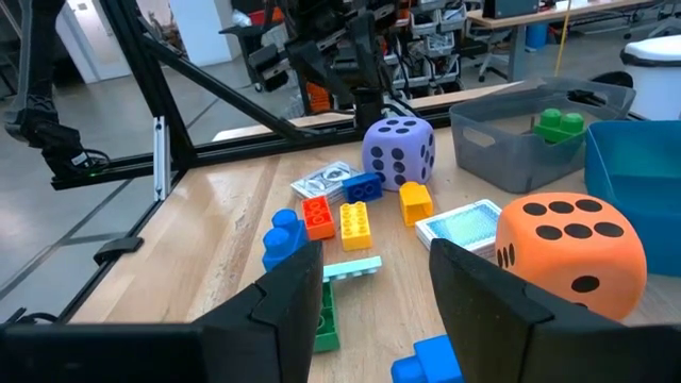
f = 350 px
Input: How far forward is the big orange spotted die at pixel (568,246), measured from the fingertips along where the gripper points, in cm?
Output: 10.9 centimeters
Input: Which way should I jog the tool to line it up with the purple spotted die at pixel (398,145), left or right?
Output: right
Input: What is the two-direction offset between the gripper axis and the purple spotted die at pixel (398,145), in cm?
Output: 5.8 centimeters right, 3.9 centimeters down
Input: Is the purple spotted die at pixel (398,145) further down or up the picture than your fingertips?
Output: up
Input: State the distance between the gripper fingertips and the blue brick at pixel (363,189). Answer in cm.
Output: 34.8 centimeters
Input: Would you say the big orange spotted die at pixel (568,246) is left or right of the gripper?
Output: right
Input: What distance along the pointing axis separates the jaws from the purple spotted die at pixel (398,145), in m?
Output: 0.327 meters
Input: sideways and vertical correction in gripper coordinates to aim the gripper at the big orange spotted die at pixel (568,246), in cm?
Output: 14.2 centimeters right, 5.9 centimeters down
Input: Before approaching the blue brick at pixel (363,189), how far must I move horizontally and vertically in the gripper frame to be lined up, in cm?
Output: 1.6 centimeters right, 10.0 centimeters down
